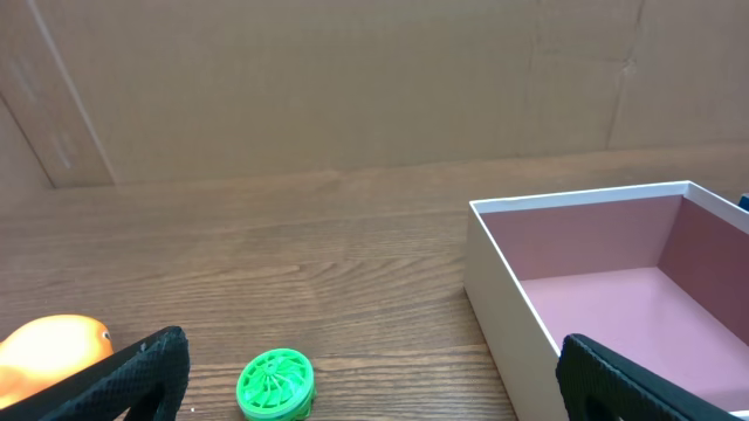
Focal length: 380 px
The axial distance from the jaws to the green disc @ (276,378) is eleven centimetres.
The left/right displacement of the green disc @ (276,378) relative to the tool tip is seven centimetres to the left.
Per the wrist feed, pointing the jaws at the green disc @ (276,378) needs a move down.
